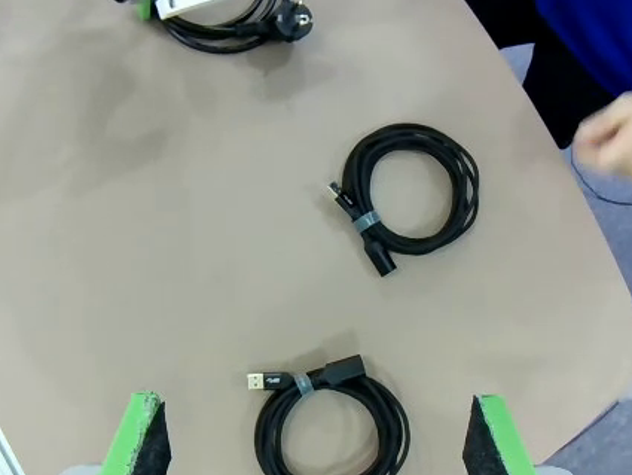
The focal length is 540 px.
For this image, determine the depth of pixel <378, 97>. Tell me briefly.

Estimated at 49.9 cm.

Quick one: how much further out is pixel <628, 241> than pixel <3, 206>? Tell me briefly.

Something like 115.8 cm.

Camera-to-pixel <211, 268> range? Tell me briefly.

44.2 cm from the camera.

